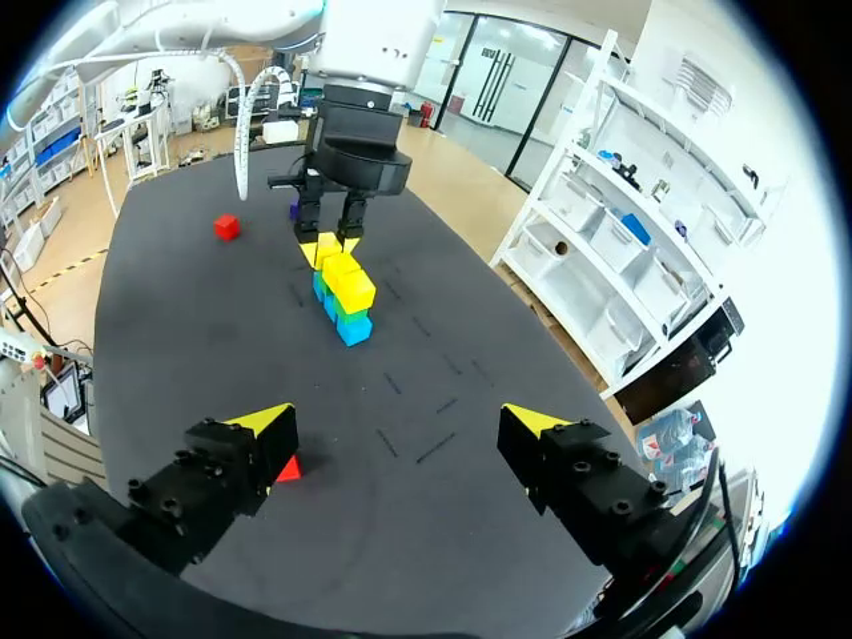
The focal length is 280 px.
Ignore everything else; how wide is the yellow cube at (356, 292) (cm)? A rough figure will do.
4 cm
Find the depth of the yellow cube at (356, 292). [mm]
276 mm
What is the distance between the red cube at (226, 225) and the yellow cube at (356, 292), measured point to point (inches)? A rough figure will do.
11 in
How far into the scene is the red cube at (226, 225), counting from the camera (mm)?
365 mm
